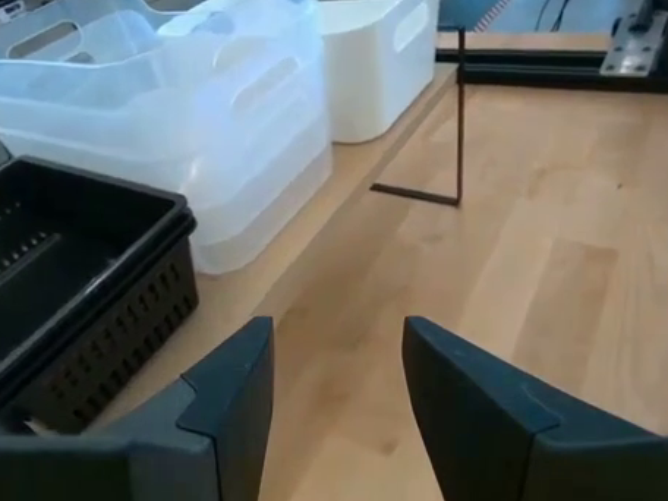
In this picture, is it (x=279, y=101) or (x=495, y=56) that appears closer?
(x=279, y=101)

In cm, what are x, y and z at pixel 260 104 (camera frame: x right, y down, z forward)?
(-3.7, -7.1, 23.1)

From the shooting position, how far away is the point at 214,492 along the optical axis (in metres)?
0.059

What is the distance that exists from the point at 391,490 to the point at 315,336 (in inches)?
5.66

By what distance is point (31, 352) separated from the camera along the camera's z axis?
6.14 inches

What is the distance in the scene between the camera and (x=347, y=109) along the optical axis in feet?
1.073

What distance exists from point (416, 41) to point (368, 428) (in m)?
0.282

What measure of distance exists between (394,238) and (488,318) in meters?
0.133

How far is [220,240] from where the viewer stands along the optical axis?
24.9 centimetres

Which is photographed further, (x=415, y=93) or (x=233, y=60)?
(x=415, y=93)

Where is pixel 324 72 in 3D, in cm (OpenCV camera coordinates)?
(-0.6, -10.5, 28.2)

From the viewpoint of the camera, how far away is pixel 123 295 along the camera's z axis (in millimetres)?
186

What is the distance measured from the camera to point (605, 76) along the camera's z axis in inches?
24.93

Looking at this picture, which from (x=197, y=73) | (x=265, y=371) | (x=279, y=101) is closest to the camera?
(x=265, y=371)

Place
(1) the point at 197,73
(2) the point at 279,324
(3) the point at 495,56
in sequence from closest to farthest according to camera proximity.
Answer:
1. (1) the point at 197,73
2. (2) the point at 279,324
3. (3) the point at 495,56

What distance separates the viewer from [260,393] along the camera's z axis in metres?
0.085

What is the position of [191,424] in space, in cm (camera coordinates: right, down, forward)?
(-1.8, 2.2, 5.9)

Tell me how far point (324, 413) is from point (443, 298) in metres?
0.149

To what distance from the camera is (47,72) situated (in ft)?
0.661

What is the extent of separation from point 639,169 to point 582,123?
10.6 cm

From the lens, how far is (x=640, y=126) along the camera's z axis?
22.43 inches

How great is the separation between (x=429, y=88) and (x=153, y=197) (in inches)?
10.71

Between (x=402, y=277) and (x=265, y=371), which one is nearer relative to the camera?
(x=265, y=371)
